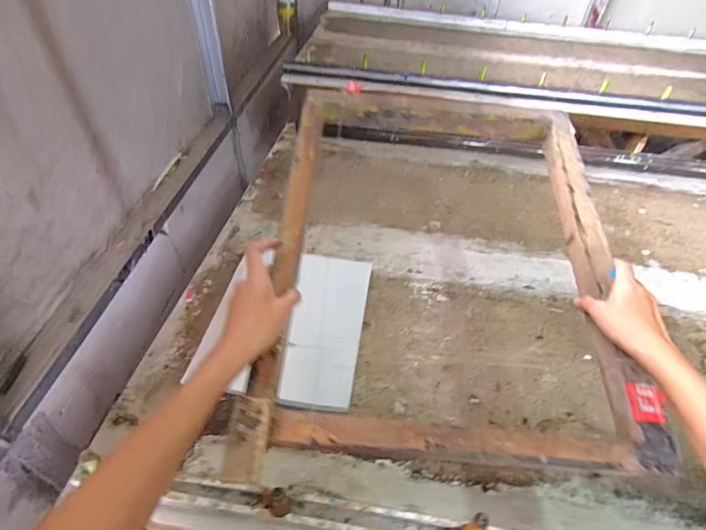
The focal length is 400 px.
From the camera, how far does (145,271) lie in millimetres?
1012

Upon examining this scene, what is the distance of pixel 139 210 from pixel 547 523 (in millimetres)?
1093

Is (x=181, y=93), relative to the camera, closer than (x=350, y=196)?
No

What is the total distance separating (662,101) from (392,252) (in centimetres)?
114.1

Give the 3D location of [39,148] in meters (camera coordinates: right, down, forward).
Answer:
(-0.597, -0.222, 0.757)

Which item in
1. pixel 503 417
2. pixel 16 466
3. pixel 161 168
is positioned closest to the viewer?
pixel 503 417

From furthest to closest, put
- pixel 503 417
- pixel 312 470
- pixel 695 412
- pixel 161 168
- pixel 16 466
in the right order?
pixel 161 168 → pixel 16 466 → pixel 503 417 → pixel 312 470 → pixel 695 412

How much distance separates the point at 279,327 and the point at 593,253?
0.378 m

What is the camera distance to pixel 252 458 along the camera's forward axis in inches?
13.01

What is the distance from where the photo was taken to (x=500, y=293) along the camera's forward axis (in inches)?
26.50

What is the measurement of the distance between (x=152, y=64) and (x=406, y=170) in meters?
0.770

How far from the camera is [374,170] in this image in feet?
3.018

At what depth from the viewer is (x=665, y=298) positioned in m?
0.696

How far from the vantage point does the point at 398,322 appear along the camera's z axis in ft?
2.036

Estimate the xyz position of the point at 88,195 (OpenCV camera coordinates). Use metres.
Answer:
(-0.592, -0.155, 0.890)

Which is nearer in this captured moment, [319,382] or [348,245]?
[319,382]

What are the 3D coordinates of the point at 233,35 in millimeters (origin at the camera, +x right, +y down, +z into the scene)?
(-451, -866, 1504)

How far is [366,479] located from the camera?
0.452 meters

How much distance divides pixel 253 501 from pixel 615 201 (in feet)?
3.006

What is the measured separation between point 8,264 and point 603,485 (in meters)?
0.966

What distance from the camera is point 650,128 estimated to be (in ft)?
4.082

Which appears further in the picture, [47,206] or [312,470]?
[47,206]

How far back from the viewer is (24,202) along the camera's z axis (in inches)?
28.53
